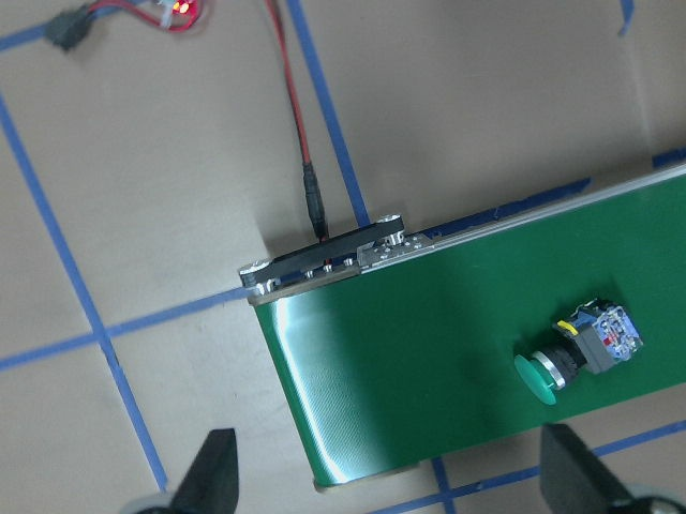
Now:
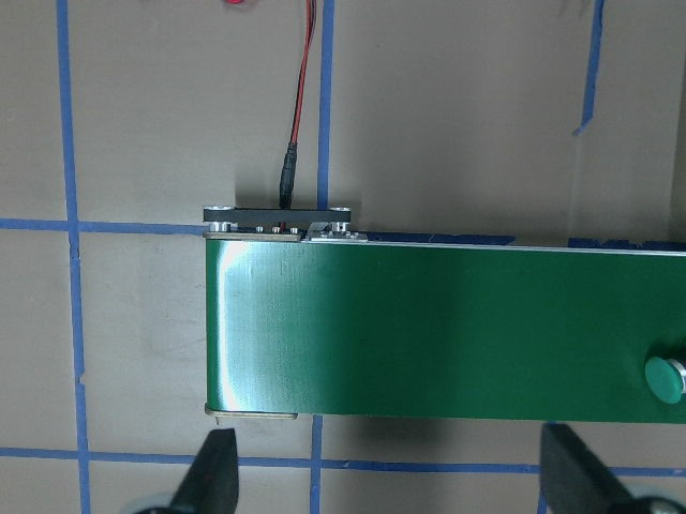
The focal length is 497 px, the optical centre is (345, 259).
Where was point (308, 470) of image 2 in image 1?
[440, 505]
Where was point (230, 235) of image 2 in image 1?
[280, 293]
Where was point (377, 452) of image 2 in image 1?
[510, 461]
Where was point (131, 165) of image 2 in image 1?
[139, 248]
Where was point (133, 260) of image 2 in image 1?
[178, 349]
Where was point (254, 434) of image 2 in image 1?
[371, 486]
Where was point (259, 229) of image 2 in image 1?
[309, 275]
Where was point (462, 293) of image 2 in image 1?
[563, 267]
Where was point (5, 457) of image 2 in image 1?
out of view
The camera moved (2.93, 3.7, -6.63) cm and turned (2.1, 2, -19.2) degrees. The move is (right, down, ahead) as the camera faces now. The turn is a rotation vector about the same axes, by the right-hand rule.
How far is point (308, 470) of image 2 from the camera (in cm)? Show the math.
Same point in image 1: (440, 505)
Lens distortion: small
Corrected for the turn = (440, 505) rotated by (-2.1, -2, 19.2) degrees = (334, 542)
Parallax in y = 542 - 470 = 72 px
Pixels from centre = 542 - 259 = 283 px
Depth = (focal length × move down - pixels from centre × move ahead) / parallax = (497 × 3.7 - 283 × (-6.63)) / 72 = (1838.9 - (-1876.29)) / 72 = 3715.19 / 72 = 51.6 cm
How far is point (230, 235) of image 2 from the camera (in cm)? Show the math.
Same point in image 1: (280, 293)
Lens distortion: small
Corrected for the turn = (280, 293) rotated by (-2.1, -2, 19.2) degrees = (252, 285)
Parallax in y = 285 - 235 = 50 px
Pixels from centre = 285 - 259 = 26 px
Depth = (focal length × move down - pixels from centre × move ahead) / parallax = (497 × 3.7 - 26 × (-6.63)) / 50 = (1838.9 - (-172.38)) / 50 = 2011.28 / 50 = 40.2 cm
